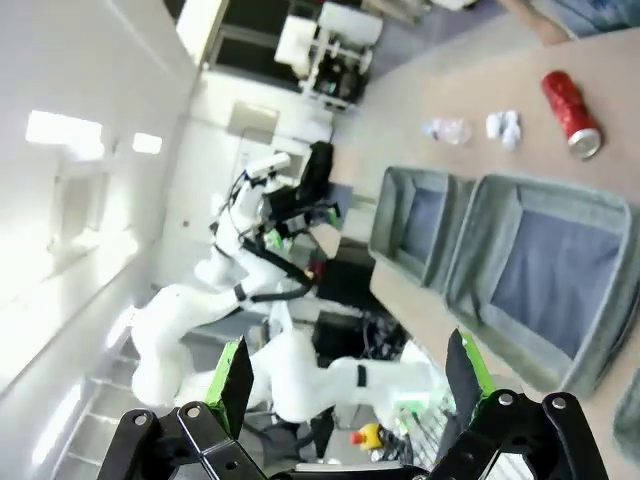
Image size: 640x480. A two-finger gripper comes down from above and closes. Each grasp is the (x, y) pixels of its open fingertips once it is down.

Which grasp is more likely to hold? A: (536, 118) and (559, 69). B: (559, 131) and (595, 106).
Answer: B

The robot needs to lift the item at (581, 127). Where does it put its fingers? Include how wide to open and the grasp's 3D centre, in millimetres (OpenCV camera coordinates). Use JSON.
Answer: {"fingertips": [[556, 123], [587, 99]], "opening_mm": 64, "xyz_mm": [346, -188, 390]}

